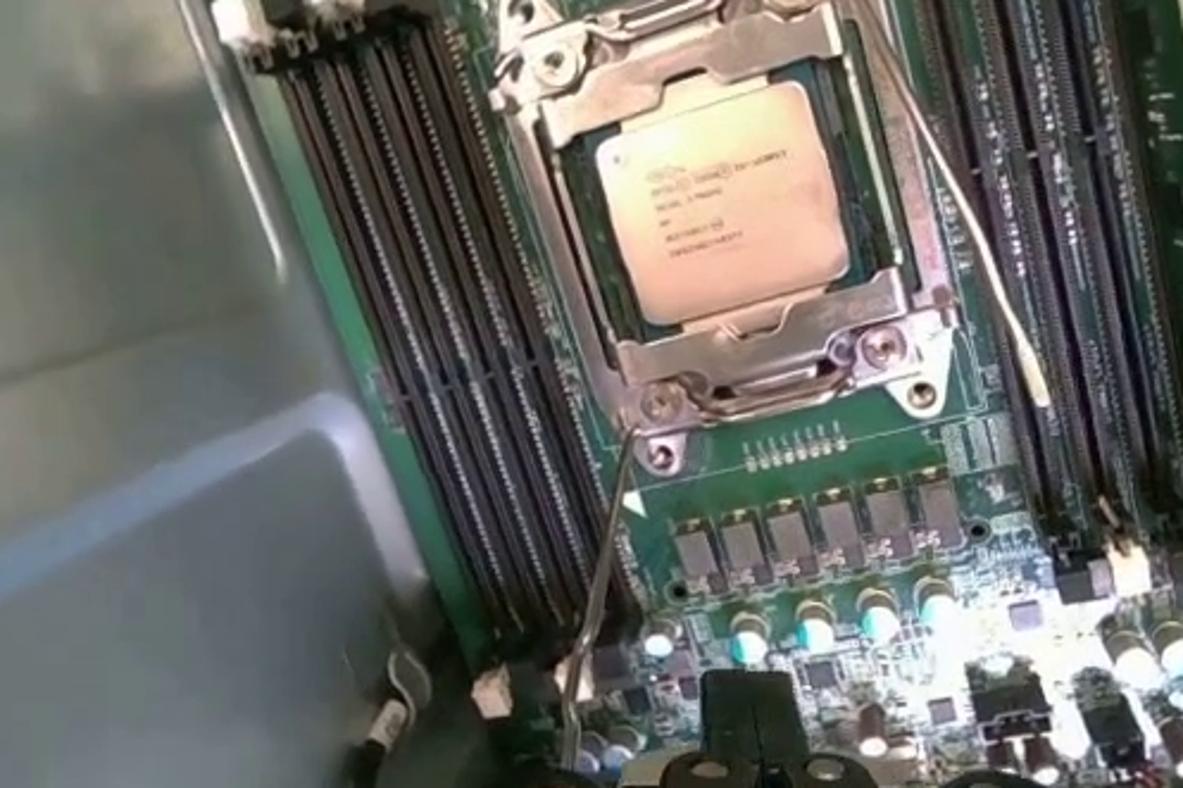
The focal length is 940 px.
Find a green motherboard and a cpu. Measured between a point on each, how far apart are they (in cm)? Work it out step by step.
Green motherboard: at (869, 517), depth ~ 20.0 cm
Cpu: at (722, 194), depth ~ 18.1 cm
Offset across the image ~ 7.2 cm
Depth offset = 20.0 - 18.1 = 1.9 cm
Distance = sqrt(offset across the image**2 + depth offset**2) = sqrt(7.2**2 + 1.9**2) = 7.4 cm
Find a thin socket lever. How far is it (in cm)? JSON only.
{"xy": [965, 208], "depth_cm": 17.7}
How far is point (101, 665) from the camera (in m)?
0.13
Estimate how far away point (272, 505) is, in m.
0.18
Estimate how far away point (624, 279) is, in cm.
19.4
